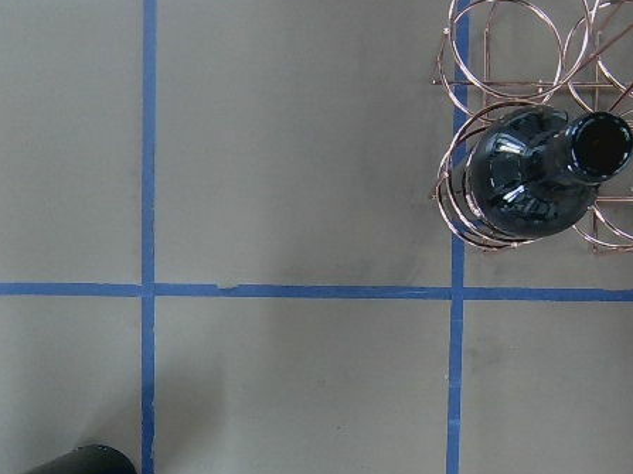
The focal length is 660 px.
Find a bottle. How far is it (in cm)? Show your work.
Position in the image: (531, 177)
Opposite edges: (492, 124), (588, 206)
Apparent size = sqrt((588 - 492)^2 + (206 - 124)^2) = 126 px
Actual size ≈ 6.8 cm
Depth = focal length * actual size / apparent size = 660 * 6.8 / 126 = 35.6 cm
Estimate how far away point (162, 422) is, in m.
0.526
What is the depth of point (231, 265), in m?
0.519
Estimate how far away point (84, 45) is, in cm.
50.8
